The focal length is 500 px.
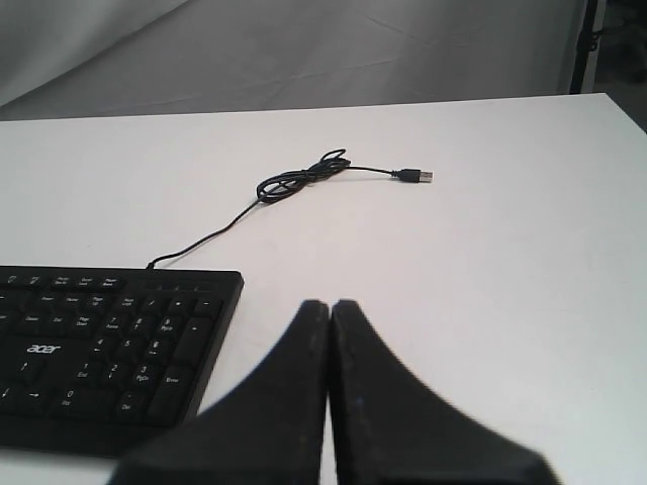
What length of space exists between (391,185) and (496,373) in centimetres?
24.2

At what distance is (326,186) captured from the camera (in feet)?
1.706

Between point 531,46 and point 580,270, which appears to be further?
point 531,46

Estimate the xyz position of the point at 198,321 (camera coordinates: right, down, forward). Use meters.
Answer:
(-0.084, 0.067, 0.339)

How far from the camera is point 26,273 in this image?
394 mm

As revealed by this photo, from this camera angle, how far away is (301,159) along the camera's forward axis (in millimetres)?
576

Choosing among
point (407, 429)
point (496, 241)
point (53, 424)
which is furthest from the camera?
point (496, 241)

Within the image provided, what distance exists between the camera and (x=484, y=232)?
435 mm

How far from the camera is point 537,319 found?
1.146 ft

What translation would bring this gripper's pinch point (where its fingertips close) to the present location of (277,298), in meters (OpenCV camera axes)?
(-0.037, 0.025, 0.265)

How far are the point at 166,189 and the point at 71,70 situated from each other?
0.787 metres

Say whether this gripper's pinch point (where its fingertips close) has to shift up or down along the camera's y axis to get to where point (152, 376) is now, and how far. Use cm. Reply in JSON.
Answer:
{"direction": "down", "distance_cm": 5.9}

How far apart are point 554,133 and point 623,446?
39.9 cm

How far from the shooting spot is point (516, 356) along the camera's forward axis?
1.067 feet

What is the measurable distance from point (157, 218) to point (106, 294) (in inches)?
5.38

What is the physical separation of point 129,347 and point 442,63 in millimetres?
987

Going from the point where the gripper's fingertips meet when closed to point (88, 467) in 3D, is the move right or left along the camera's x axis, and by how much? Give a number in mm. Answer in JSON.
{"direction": "left", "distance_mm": 131}

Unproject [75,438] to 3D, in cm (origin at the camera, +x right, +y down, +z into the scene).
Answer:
(-13.6, 11.8, 27.6)

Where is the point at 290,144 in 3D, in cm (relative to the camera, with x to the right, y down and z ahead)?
(-4.0, -9.5, 60.9)

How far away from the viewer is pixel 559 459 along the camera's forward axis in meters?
0.267

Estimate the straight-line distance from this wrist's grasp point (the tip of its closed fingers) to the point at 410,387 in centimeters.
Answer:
4.6

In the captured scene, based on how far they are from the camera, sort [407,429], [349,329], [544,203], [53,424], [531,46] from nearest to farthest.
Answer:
[407,429], [349,329], [53,424], [544,203], [531,46]

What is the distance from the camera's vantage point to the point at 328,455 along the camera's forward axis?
0.277m

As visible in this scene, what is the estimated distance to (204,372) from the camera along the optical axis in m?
0.315

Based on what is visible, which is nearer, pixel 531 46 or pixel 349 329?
pixel 349 329

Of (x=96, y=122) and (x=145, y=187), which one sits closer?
(x=145, y=187)

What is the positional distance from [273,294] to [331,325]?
0.294 m
